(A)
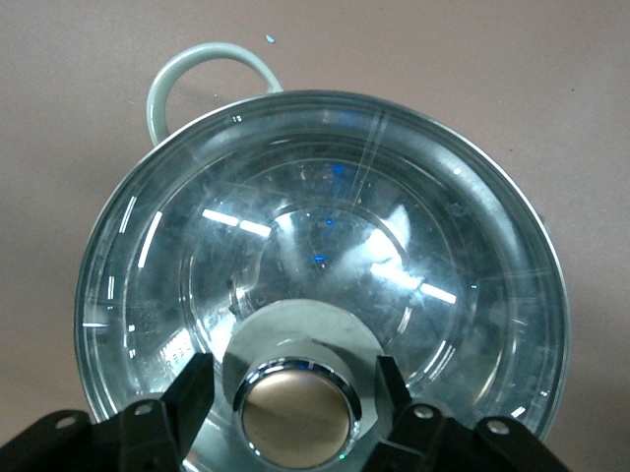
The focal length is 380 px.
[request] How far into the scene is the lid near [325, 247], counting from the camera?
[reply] 0.282 m
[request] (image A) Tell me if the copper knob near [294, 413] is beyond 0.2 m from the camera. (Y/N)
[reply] N
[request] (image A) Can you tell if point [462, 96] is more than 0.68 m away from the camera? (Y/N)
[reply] N
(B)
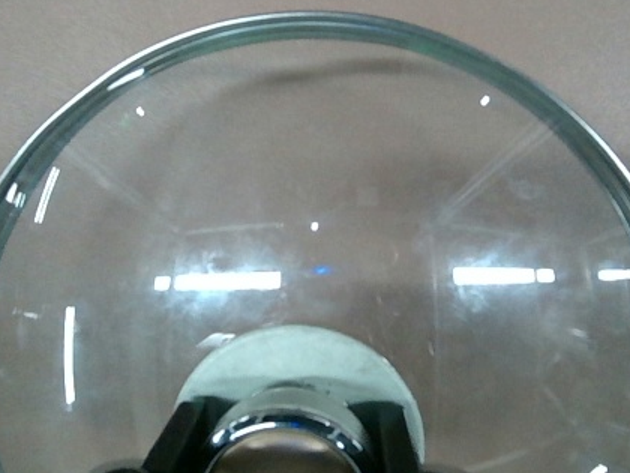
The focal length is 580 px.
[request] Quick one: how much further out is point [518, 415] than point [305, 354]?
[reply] 0.084 m
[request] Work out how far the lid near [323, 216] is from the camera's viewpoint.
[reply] 0.233 m
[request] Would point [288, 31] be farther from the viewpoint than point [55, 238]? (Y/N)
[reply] N
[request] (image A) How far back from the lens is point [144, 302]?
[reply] 0.211 m
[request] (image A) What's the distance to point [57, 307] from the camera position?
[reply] 0.335 m
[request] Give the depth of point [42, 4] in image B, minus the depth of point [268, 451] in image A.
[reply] 0.101 m
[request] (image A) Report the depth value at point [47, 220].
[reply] 0.326 m
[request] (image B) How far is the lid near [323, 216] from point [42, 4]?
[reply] 0.142 m
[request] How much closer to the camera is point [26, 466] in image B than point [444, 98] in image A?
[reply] 0.071 m
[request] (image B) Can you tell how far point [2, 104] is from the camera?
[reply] 0.241 m
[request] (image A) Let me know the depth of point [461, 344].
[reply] 0.238 m
